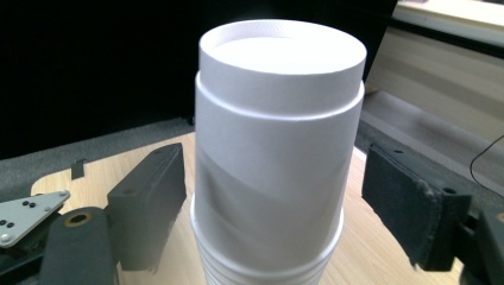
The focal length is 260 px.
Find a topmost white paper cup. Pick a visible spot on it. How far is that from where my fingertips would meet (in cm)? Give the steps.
Where the fingertips would meet: pixel (272, 157), depth ≈ 11.2 cm
Topmost white paper cup: pixel (279, 147), depth ≈ 8.5 cm
Forward = object depth - fingertip depth = 8.5 - 11.2 = -2.7 cm
Right of the fingertips ≈ 0.0 cm
Down from the fingertips ≈ -0.5 cm
Straight-line distance = √(forward² + right² + down²) = √((-2.7)² + 0.0² + (-0.5)²) = 2.7 cm
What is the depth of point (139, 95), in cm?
127.0
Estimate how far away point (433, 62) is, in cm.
137.1
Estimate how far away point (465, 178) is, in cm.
151.0
